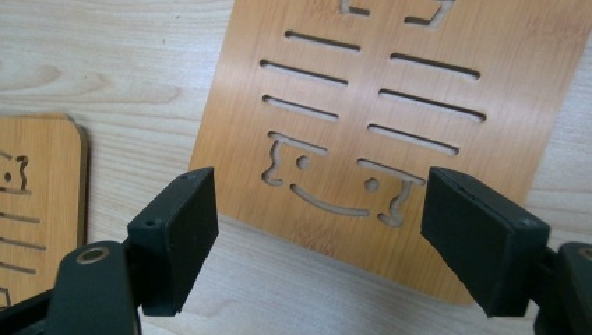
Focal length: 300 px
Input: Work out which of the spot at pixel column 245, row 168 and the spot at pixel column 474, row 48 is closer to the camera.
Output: spot at pixel column 474, row 48
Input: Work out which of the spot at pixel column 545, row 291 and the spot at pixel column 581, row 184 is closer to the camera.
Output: spot at pixel column 545, row 291
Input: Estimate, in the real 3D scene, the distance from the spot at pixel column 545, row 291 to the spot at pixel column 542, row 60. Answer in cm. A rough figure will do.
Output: 9
